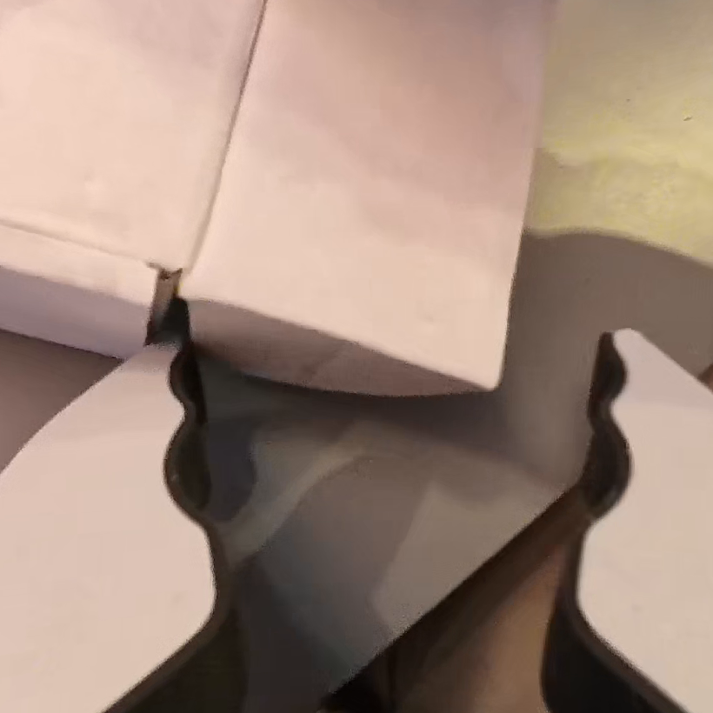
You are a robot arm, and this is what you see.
Input: Is it the case that the point at <69, 204> lies farther from the camera than the point at <48, 369>? (yes/no)
Output: No
Input: does the point at <448, 351> sit closer to the lens than the point at <171, 512> does
(yes/no)
Output: No
Input: Could you estimate how far the point at <121, 139> is from the camera in mm?
Output: 102 millimetres
Input: the depth at the point at <132, 141> in mm?
Output: 102 millimetres
Input: How far does the point at <252, 404> lie from the point of view of this shot in mm?
Output: 151 millimetres
